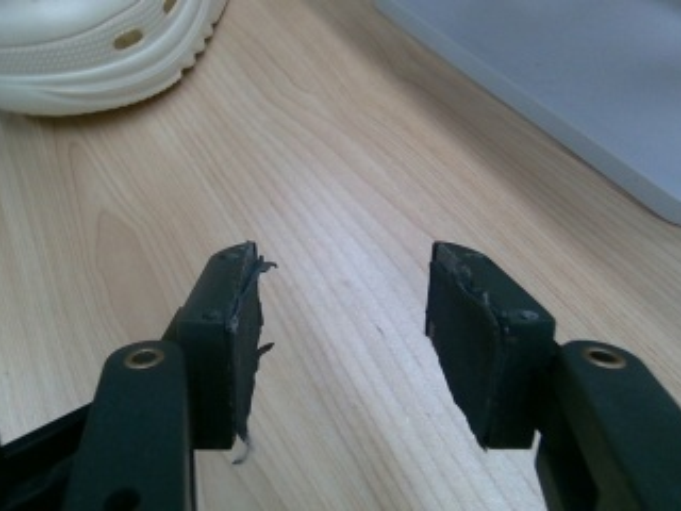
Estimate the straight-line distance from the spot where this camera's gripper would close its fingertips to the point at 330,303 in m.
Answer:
0.084

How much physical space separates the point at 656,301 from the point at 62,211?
10.80 inches

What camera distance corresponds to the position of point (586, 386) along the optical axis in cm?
6.7

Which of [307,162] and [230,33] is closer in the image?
[307,162]

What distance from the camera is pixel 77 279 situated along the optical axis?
20.9 centimetres

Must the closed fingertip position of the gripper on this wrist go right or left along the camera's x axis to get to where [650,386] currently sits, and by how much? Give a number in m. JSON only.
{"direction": "right", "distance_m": 0.043}

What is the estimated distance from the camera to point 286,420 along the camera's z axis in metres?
0.173

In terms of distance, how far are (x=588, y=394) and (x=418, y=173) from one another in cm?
17.3

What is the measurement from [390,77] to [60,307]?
209mm

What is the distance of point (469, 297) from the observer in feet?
0.283

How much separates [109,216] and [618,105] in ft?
0.837

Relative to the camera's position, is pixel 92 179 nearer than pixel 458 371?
No

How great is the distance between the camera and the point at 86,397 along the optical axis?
0.593 ft

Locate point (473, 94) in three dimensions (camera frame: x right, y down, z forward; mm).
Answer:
(71, -86, 252)

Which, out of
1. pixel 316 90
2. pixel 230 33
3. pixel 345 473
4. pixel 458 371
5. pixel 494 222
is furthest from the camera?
pixel 230 33

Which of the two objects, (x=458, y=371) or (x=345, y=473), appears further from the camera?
(x=345, y=473)

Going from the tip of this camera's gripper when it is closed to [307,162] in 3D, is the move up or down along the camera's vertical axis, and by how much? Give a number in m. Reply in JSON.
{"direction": "up", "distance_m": 0.056}

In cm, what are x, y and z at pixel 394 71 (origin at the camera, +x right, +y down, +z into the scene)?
(3.0, -10.5, 26.6)

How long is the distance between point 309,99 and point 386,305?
13.2cm

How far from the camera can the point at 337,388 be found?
0.178 m

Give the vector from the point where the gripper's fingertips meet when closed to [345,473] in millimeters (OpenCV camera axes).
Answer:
(1, 69, 50)

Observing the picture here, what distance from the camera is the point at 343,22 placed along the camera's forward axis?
0.956 feet

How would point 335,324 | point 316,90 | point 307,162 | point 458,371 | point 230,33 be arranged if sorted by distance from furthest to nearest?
point 230,33 → point 316,90 → point 307,162 → point 335,324 → point 458,371

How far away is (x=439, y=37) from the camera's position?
10.39 inches

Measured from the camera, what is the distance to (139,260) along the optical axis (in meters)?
0.212

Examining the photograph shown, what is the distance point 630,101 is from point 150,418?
0.258 metres

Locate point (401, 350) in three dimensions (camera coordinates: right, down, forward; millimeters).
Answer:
(24, 37, 184)
